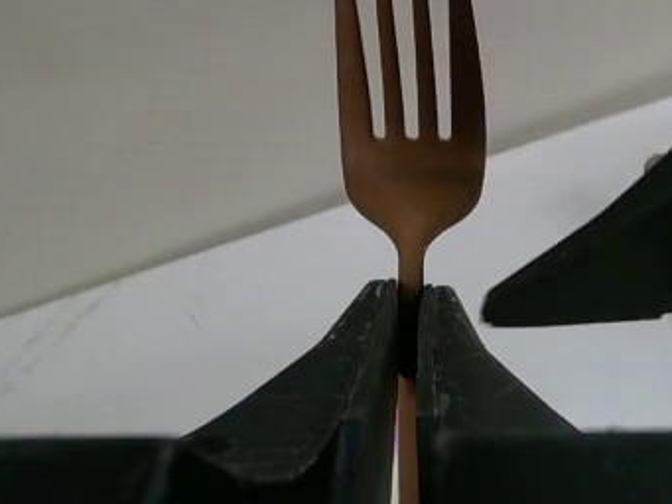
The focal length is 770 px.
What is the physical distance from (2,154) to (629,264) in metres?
0.455

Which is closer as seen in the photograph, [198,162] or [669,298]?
[669,298]

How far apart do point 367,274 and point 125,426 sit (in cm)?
22.9

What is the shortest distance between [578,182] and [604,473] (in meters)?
0.759

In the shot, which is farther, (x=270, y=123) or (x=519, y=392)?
(x=270, y=123)

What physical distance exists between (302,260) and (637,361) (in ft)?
0.993

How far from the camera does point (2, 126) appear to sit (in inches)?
20.73

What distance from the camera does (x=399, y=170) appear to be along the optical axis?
0.139m

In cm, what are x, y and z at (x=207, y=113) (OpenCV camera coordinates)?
(-9.4, -10.5, 59.0)

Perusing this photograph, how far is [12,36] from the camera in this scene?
480mm

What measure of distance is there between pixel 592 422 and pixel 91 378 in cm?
39.4

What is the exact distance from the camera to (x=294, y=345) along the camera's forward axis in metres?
0.646

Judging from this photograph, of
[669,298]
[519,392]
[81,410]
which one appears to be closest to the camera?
[519,392]

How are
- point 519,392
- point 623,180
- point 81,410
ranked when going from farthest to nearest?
point 623,180, point 81,410, point 519,392

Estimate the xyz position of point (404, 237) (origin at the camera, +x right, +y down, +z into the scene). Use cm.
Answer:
(1.3, -0.3, 14.1)

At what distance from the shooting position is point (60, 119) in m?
0.540

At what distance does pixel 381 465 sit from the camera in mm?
108

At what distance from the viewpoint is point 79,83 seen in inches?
20.67

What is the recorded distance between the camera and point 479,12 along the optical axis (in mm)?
625

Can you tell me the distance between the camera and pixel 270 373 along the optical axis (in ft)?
2.071

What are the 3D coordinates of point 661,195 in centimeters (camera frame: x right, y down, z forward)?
(8.9, -1.5, 20.2)

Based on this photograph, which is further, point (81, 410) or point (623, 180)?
point (623, 180)

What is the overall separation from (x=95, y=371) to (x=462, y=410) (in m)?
0.590
